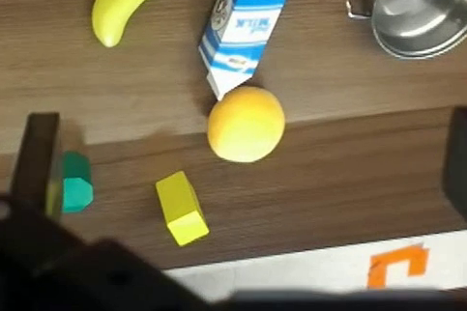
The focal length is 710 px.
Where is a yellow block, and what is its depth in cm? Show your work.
Pixel: (181, 207)
Edge pixels: (168, 176), (192, 241)
Apparent size = √((192 - 168)² + (241 - 176)²) = 69 px
Physical size ≈ 6.7 cm
Distance from the camera = focal length × physical size / apparent size = 710 × 6.7 / 69 = 68.9 cm
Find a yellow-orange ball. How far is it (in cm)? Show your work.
Pixel: (246, 127)
Edge pixels: (207, 124), (285, 124)
Apparent size = 285 - 207 = 78 px
Physical size ≈ 7.1 cm
Distance from the camera = focal length × physical size / apparent size = 710 × 7.1 / 78 = 64.6 cm
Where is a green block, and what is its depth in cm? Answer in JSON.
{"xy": [77, 183], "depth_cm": 64.8}
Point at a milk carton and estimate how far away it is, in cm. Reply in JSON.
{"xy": [244, 28], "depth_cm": 58.7}
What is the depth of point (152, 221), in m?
0.714
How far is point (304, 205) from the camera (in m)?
0.727
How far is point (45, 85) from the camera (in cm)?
62.4
